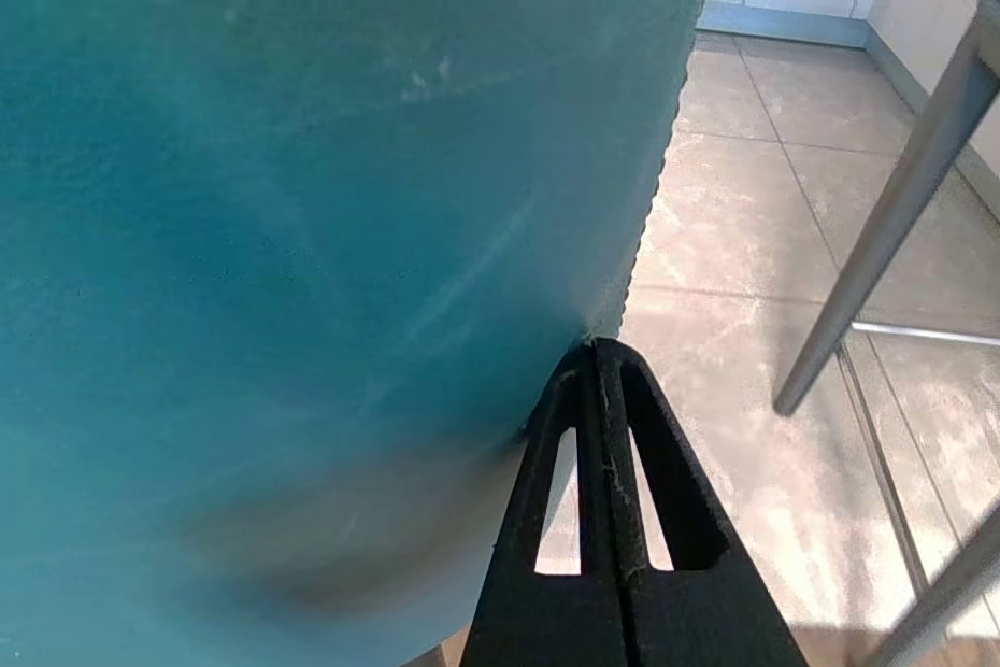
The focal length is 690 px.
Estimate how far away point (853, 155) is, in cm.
169.6
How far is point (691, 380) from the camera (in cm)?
110.4
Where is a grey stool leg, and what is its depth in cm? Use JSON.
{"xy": [970, 84], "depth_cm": 68.9}
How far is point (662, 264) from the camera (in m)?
1.312
